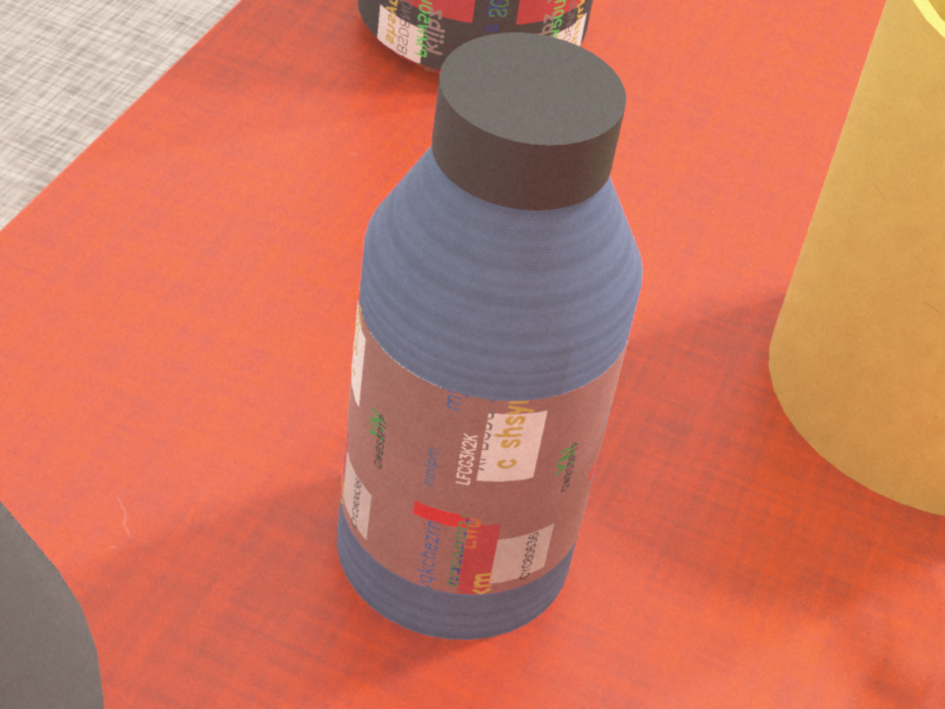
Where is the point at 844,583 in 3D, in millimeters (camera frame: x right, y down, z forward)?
(78, 48, 347)

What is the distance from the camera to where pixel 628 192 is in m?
0.432

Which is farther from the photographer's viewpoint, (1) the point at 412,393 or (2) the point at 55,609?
(1) the point at 412,393

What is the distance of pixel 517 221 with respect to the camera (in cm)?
26.2

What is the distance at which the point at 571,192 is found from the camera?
0.853 ft

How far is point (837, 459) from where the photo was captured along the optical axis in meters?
0.369

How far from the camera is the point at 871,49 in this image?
33.5 centimetres

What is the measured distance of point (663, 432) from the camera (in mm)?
372

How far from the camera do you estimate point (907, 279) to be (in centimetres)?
33.2

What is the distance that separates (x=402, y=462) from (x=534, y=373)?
0.035 metres

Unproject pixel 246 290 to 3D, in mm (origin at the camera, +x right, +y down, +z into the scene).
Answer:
(-53, -15, 389)

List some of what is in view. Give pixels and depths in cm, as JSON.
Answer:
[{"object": "bottle", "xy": [488, 343], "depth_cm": 26.9}]

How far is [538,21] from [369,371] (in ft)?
0.598

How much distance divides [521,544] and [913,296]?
9.6cm

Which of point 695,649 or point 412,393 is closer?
point 412,393

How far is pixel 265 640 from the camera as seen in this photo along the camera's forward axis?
32.0cm

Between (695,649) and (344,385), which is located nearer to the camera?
(695,649)

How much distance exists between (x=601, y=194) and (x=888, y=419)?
0.377 ft
